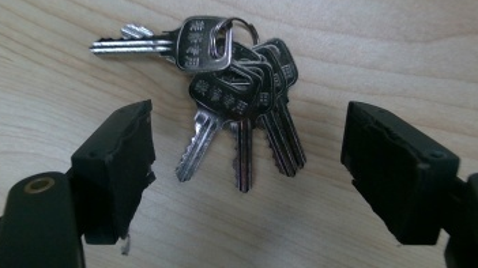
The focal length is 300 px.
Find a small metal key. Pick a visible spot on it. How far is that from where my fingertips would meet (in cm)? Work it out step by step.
Where the fingertips would meet: at (247, 121), depth ~ 11.2 cm
Small metal key: at (195, 46), depth ~ 10.1 cm
Forward = object depth - fingertip depth = 10.1 - 11.2 = -1.1 cm
Right of the fingertips ~ -1.9 cm
Down from the fingertips ~ -2.6 cm
Total distance = sqrt(forward**2 + right**2 + down**2) = sqrt((-1.1)**2 + (-1.9)**2 + (-2.6)**2) = 3.4 cm
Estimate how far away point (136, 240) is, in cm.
12.0
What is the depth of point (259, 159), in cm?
11.6
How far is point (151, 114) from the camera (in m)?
0.112
